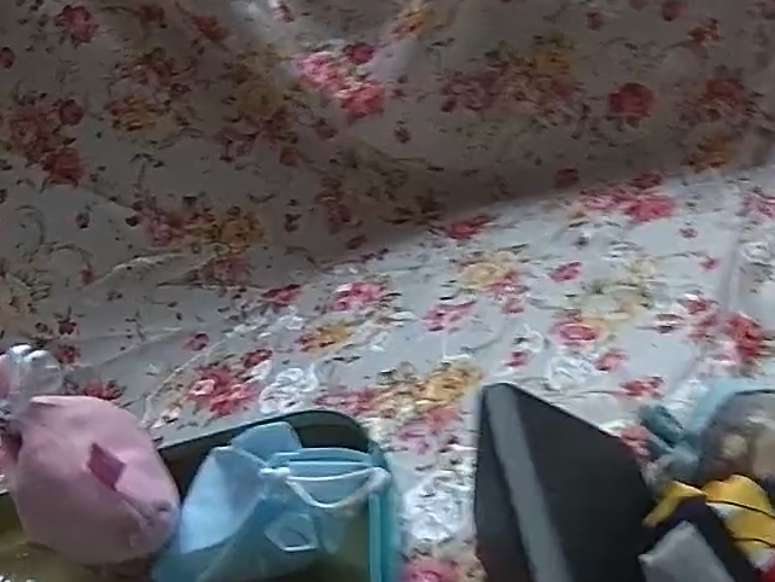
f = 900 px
(1) Should a rope on the pink drawstring pouch be pulled leftwards to centre it in the frame?
Solution: No.
(2) Which way in the image would the crumpled light-blue face mask need to slide to cover the pink drawstring pouch, right or left?
Solution: Left.
